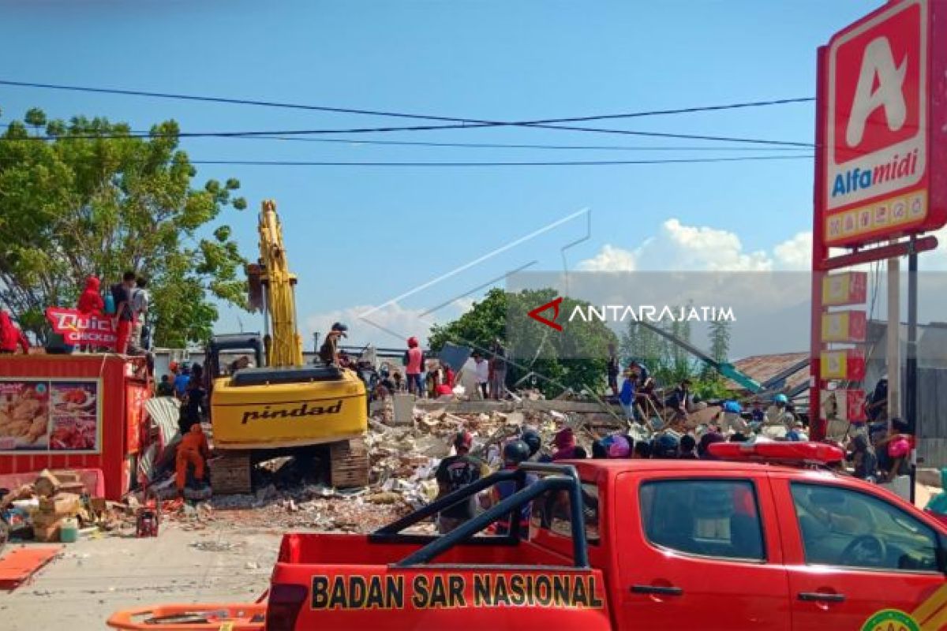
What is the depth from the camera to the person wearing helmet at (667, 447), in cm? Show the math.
Edges: (652, 446), (679, 446)
True span across the line of sight ≈ 26.1 cm
Apparent span = 679 - 652 = 27 px
Focal length ≈ 1030 px
Depth = focal length * true span / apparent span = 1030 * 26.1 / 27 = 995.7 cm
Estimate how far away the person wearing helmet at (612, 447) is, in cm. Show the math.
Edges: (592, 446), (632, 446)
True span across the line of sight ≈ 39.8 cm
Apparent span = 632 - 592 = 40 px
Depth = focal length * true span / apparent span = 1030 * 39.8 / 40 = 1024.8 cm
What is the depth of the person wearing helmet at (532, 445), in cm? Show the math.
Edges: (525, 429), (538, 458)
True span across the line of sight ≈ 31.6 cm
Apparent span = sqrt((538 - 525)^2 + (458 - 429)^2) = 32 px
Depth = focal length * true span / apparent span = 1030 * 31.6 / 32 = 1017.1 cm
